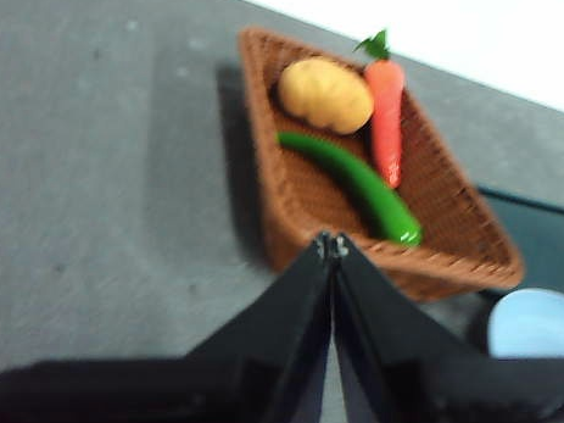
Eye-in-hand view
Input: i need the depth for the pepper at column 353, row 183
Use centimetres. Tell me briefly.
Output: 43.9 centimeters, roughly.
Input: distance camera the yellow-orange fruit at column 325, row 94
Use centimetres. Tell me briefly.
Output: 49.6 centimeters or so.
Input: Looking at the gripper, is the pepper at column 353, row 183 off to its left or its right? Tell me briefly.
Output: Pretty sure it's right.
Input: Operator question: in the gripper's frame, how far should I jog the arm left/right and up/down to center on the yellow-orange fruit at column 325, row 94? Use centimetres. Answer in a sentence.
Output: It's 0.6 centimeters left and 6.4 centimeters down in the gripper's frame.
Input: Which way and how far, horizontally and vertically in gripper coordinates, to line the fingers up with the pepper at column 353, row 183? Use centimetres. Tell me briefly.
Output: You'd move 1.7 centimeters right and 11.4 centimeters down.
